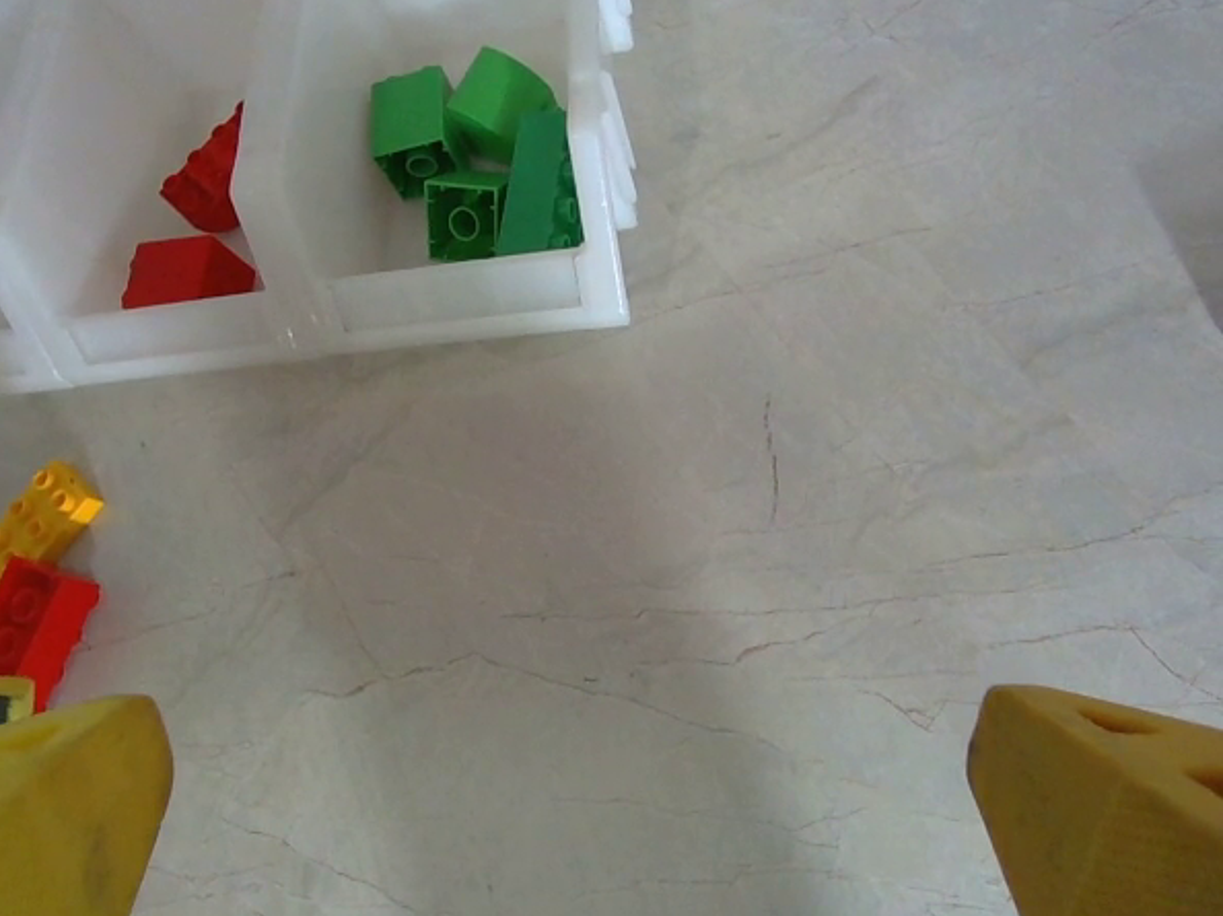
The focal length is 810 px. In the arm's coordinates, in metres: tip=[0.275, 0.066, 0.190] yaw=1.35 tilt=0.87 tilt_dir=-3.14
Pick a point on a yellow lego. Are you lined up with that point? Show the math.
Yellow lego: pixel (58, 505)
Spot straight below the gripper: (708, 745)
Error right in the picture ~ -0.266 m
Error up in the picture ~ 0.097 m
Picture right, in the arm's axes = (cos(yaw), sin(yaw)) = (cos(1.35), sin(1.35)) = (0.219, 0.976)
Picture up, in the arm's axes = (-sin(yaw), cos(yaw)) = (-0.976, 0.219)
Move = error right * picture right + error up * picture up = -0.266 * (0.219, 0.976) + 0.097 * (-0.976, 0.219) = (-0.153, -0.238) m
Goal = tip + move = (0.275, 0.066) + (-0.153, -0.238) = (0.122, -0.172) m
Length of the move = sqrt((-0.153)**2 + (-0.238)**2) = 0.283 m
Lined up (within 0.02 m)? 0.283 >= 0.02, so no
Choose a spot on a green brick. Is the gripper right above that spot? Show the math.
Green brick: pixel (544, 221)
Spot straight below the gripper: (708, 745)
Error right in the picture ~ -0.042 m
Error up in the picture ~ 0.179 m
Picture right, in the arm's axes = (cos(yaw), sin(yaw)) = (cos(1.35), sin(1.35)) = (0.219, 0.976)
Picture up, in the arm's axes = (-sin(yaw), cos(yaw)) = (-0.976, 0.219)
Move = error right * picture right + error up * picture up = -0.042 * (0.219, 0.976) + 0.179 * (-0.976, 0.219) = (-0.184, -0.002) m
Goal = tip + move = (0.275, 0.066) + (-0.184, -0.002) = (0.091, 0.064) m
Length of the move = sqrt((-0.184)**2 + (-0.002)**2) = 0.184 m
Lined up (within 0.02 m)? 0.184 >= 0.02, so no
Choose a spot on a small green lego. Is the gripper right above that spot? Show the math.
Small green lego: pixel (414, 138)
Spot straight below the gripper: (708, 745)
Error right in the picture ~ -0.095 m
Error up in the picture ~ 0.227 m
Picture right, in the arm's axes = (cos(yaw), sin(yaw)) = (cos(1.35), sin(1.35)) = (0.219, 0.976)
Picture up, in the arm's axes = (-sin(yaw), cos(yaw)) = (-0.976, 0.219)
Move = error right * picture right + error up * picture up = -0.095 * (0.219, 0.976) + 0.227 * (-0.976, 0.219) = (-0.242, -0.043) m
Goal = tip + move = (0.275, 0.066) + (-0.242, -0.043) = (0.033, 0.023) m
Length of the move = sqrt((-0.242)**2 + (-0.043)**2) = 0.246 m
Lined up (within 0.02 m)? 0.246 >= 0.02, so no
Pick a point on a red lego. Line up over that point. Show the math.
Red lego: pixel (31, 624)
Spot straight below the gripper: (708, 745)
Error right in the picture ~ -0.257 m
Error up in the picture ~ 0.046 m
Picture right, in the arm's axes = (cos(yaw), sin(yaw)) = (cos(1.35), sin(1.35)) = (0.219, 0.976)
Picture up, in the arm's axes = (-sin(yaw), cos(yaw)) = (-0.976, 0.219)
Move = error right * picture right + error up * picture up = -0.257 * (0.219, 0.976) + 0.046 * (-0.976, 0.219) = (-0.101, -0.241) m
Goal = tip + move = (0.275, 0.066) + (-0.101, -0.241) = (0.174, -0.175) m
Length of the move = sqrt((-0.101)**2 + (-0.241)**2) = 0.261 m
Lined up before the move (within 0.02 m)? 0.261 >= 0.02, so no
